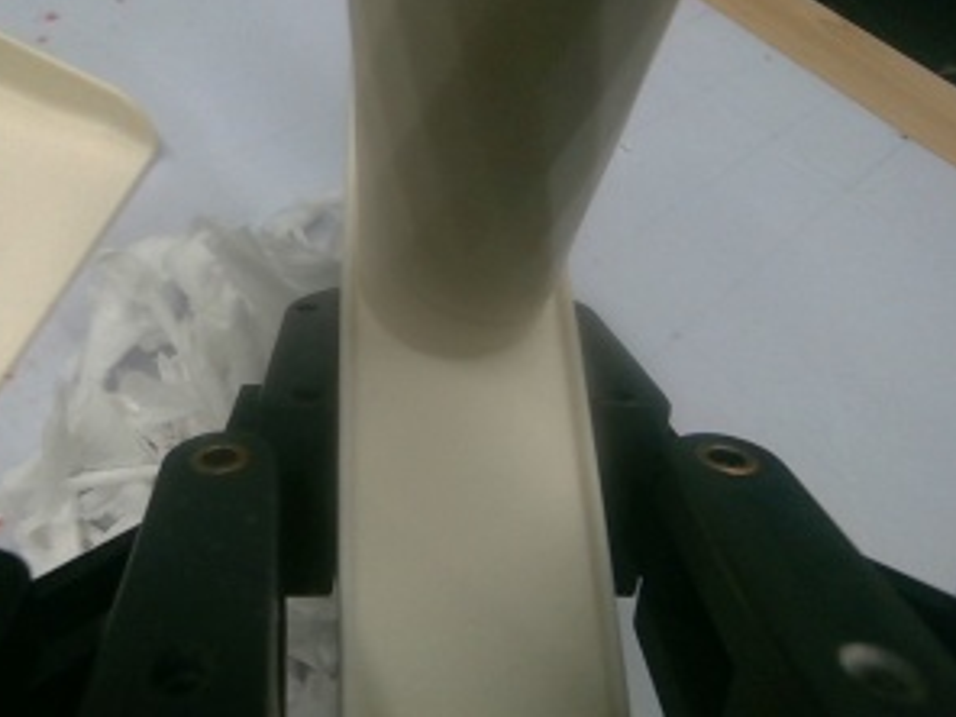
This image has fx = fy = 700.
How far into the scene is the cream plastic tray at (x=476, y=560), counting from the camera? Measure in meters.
0.086 m

